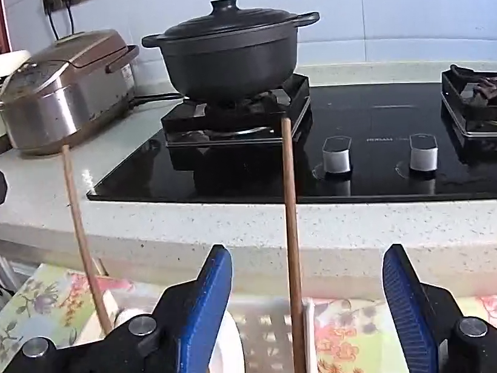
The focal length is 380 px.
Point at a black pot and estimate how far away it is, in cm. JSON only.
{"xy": [230, 54], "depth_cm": 50.0}
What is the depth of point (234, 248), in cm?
35.3
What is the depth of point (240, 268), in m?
0.363
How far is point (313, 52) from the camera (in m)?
0.853
